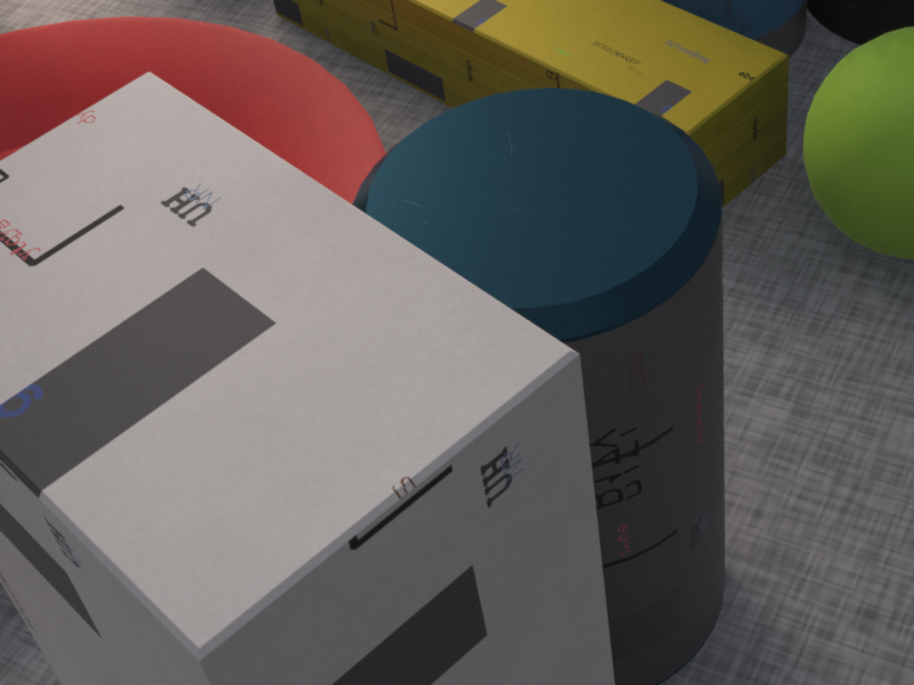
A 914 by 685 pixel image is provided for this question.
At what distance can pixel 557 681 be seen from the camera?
0.24 m

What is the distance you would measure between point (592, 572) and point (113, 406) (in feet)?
0.25

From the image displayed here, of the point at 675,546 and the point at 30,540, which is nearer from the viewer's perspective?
the point at 30,540

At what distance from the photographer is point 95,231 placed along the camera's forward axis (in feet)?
0.73

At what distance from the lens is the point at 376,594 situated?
18.9cm

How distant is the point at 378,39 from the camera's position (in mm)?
494

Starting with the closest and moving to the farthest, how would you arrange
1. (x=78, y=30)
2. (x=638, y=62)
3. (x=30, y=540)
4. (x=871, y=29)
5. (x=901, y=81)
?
(x=30, y=540), (x=901, y=81), (x=638, y=62), (x=871, y=29), (x=78, y=30)

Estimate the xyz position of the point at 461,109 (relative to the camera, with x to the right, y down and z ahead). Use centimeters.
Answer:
(0.1, -4.4, 28.7)

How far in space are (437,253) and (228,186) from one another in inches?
1.84

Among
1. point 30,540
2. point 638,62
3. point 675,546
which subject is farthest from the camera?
point 638,62

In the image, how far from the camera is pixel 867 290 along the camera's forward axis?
1.343 feet

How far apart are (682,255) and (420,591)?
0.283ft

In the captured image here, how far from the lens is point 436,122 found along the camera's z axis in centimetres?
28.5

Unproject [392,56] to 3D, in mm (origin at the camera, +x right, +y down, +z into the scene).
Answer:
(-21, -92, 494)

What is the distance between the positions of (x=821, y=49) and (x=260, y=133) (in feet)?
0.58

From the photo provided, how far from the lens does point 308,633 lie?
0.600ft

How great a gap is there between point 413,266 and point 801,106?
0.937 ft

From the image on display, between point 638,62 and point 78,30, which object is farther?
point 78,30

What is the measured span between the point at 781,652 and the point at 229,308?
0.18 metres

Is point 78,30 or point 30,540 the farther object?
point 78,30

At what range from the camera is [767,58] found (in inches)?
16.68

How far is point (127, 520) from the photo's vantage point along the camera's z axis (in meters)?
0.18

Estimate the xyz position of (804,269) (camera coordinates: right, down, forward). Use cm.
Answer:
(9.4, -2.0, 41.8)
